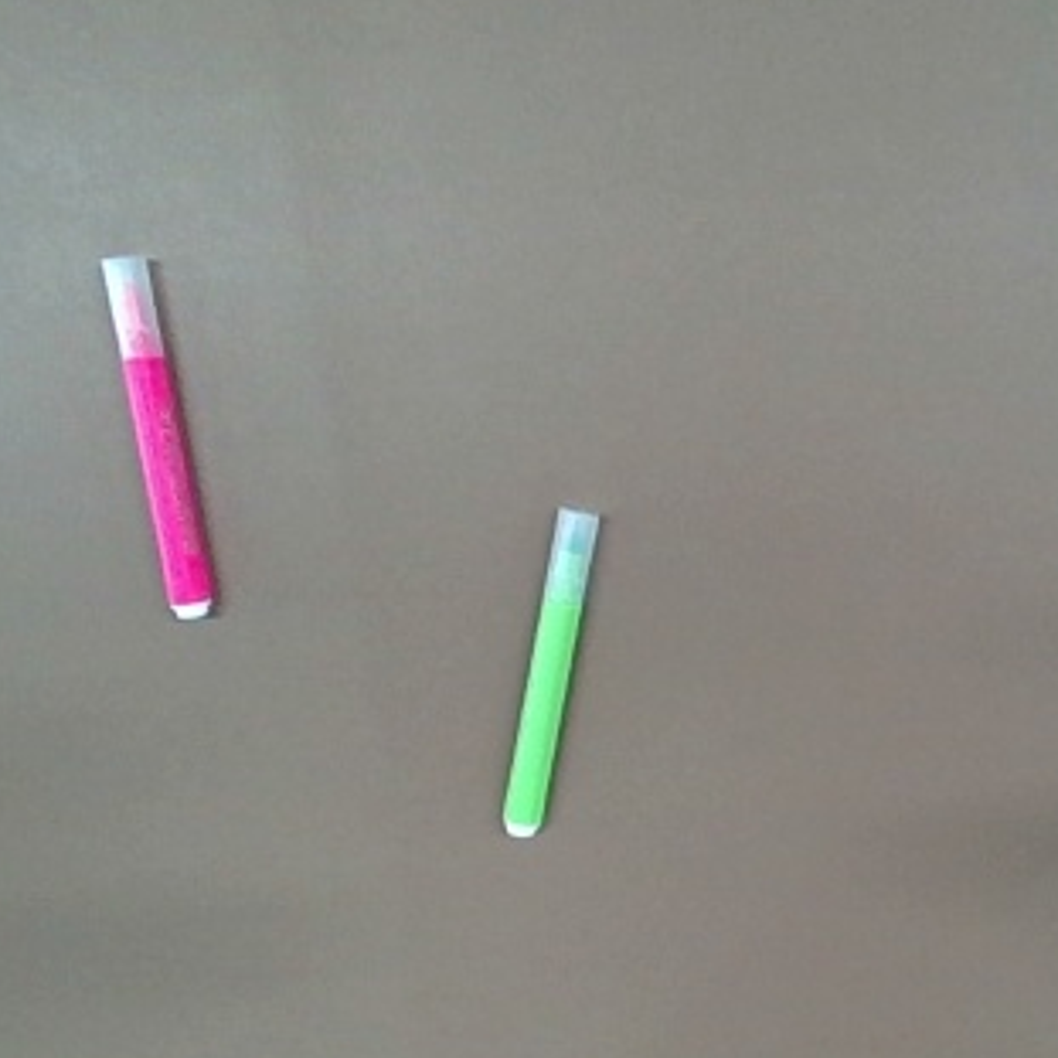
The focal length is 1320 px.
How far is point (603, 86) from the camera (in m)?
0.466
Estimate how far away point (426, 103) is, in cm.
46.7
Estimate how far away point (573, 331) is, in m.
0.488
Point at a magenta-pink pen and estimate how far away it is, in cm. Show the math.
Position in the image: (158, 433)
Edge pixels: (126, 255), (195, 616)
Size in pixels = √((195 − 126)² + (616 − 255)²) = 368 px
Real size ≈ 13.3 cm
Distance from the camera = focal length × real size / size in pixels = 1320 × 13.3 / 368 = 47.7 cm
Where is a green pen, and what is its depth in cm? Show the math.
Position in the image: (576, 525)
Edge pixels: (519, 836), (579, 512)
Size in pixels = √((579 − 519)² + (836 − 512)²) = 330 px
Real size ≈ 13.3 cm
Distance from the camera = focal length × real size / size in pixels = 1320 × 13.3 / 330 = 53.2 cm
